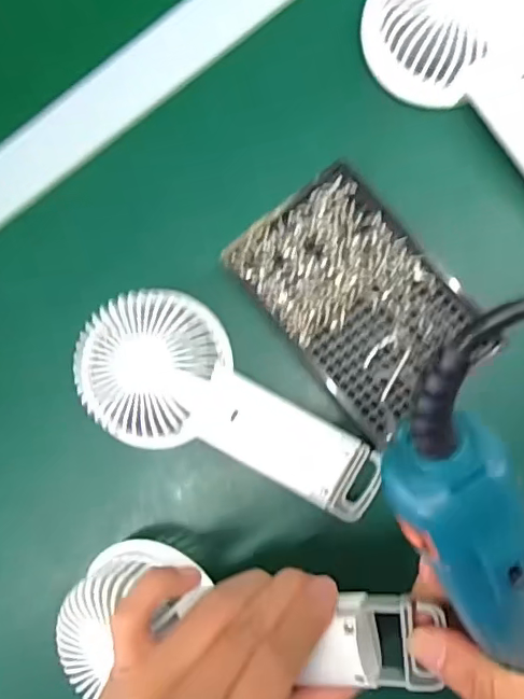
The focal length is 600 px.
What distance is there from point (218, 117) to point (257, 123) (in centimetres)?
3.2

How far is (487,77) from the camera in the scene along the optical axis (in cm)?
33.4

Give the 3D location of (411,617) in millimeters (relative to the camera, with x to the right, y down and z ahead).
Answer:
(63, 112, 248)

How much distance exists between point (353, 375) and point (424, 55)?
179 mm

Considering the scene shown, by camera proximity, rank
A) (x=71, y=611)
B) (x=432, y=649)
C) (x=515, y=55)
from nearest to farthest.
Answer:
(x=432, y=649) → (x=71, y=611) → (x=515, y=55)

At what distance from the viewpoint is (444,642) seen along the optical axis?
0.237m

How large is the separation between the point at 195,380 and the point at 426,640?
16.4 centimetres

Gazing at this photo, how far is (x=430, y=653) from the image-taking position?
24.0cm

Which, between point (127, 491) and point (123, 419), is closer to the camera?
point (123, 419)

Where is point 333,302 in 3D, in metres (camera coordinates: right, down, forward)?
(0.039, -0.026, 0.339)

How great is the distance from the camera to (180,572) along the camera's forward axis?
252 millimetres

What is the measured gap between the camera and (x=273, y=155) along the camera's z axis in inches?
19.19

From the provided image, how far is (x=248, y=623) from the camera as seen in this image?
0.244 m

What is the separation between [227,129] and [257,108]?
27 millimetres

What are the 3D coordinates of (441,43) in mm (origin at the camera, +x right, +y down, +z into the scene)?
(96, -163, 336)

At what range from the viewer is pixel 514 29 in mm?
328

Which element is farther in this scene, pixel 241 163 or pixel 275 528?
pixel 241 163

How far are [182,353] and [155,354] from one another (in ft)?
0.048

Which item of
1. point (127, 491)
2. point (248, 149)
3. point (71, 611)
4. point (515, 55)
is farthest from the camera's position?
point (127, 491)

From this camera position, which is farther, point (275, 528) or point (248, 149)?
point (248, 149)

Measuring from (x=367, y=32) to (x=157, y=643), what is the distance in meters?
0.344

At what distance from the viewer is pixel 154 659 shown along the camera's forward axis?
239 millimetres

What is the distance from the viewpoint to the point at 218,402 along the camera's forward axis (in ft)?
1.044
